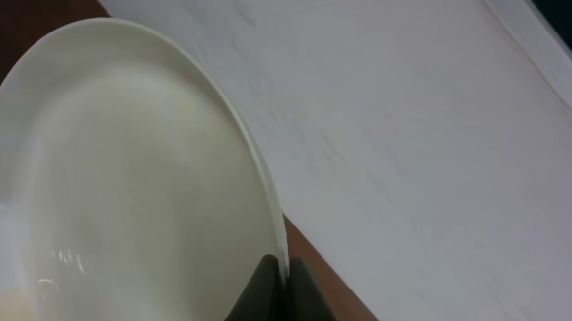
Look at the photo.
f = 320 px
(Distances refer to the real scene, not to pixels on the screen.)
How far from the point at x=226, y=85 is the point at x=85, y=190? Roughly is fine. Say it as you would aloud.
Thirty-three centimetres
Could you check which is nearer to the camera, the point at x=85, y=190 or the point at x=408, y=32?
The point at x=85, y=190
Tell me the distance between the point at x=425, y=157 and the point at x=309, y=213. Roughly is fine. Say it as you would aloud.
Nineteen centimetres
Who's closer to the camera, the point at x=425, y=157 or the point at x=226, y=85?
The point at x=425, y=157
Estimate depth: the point at x=501, y=180. Roughly is fine. Say it as you would aloud.
Thirty-six centimetres
ok so the point at x=309, y=213 and the point at x=506, y=54, which one is further away from the camera in this shot
The point at x=309, y=213
